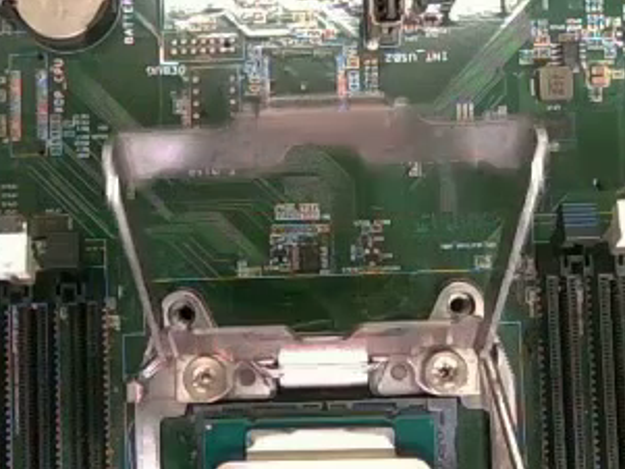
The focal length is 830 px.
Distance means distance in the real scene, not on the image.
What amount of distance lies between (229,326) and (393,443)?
3.9 centimetres

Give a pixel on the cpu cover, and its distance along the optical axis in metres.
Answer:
(327,140), 0.168 metres

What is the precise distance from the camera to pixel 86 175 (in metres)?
0.167

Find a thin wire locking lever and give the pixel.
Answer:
(507,440)

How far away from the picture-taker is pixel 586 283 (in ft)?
0.540

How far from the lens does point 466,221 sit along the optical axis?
0.168 m

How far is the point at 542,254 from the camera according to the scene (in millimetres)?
167

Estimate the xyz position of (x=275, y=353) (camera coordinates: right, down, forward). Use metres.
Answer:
(-0.008, 0.024, 0.165)

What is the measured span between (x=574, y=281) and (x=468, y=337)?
0.024 m

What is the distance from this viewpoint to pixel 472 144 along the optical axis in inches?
6.66

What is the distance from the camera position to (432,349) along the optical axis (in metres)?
0.165

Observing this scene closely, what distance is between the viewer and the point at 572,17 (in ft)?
0.561

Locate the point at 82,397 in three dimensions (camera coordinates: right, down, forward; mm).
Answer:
(-46, 33, 163)

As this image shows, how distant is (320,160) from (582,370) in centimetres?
6.6

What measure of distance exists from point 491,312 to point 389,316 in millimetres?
20

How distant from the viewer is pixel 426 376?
0.536 ft
